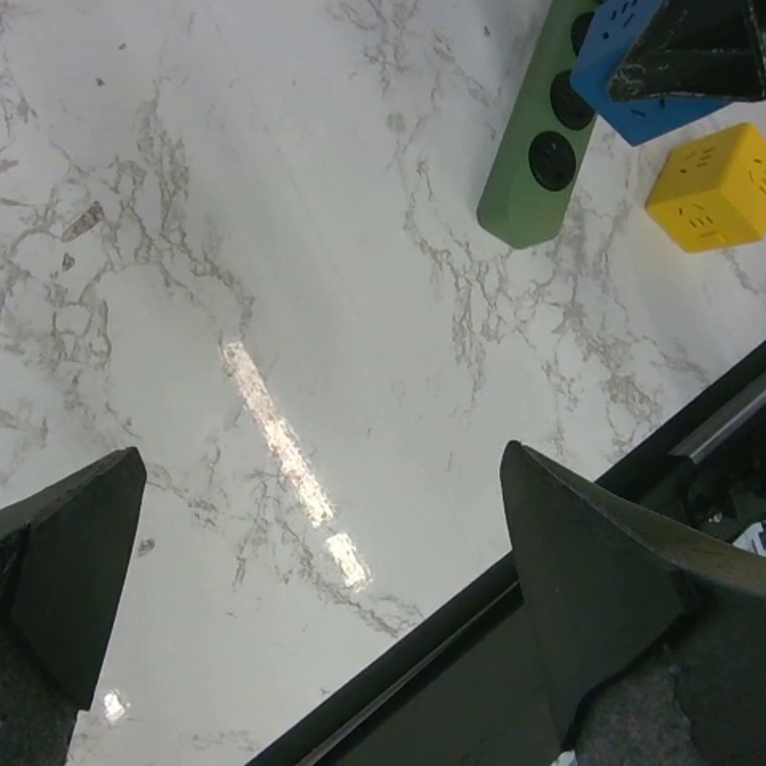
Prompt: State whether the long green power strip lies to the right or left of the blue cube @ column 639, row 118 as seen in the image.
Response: left

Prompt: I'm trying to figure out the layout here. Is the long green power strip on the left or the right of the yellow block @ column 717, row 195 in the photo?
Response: left

